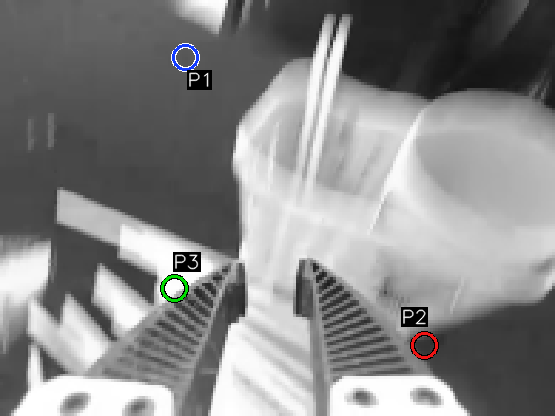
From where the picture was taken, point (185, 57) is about 39.3 cm away.
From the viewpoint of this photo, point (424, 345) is 28.8 cm away.
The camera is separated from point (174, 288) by 29.4 cm.
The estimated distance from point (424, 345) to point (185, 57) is 33.4 cm.
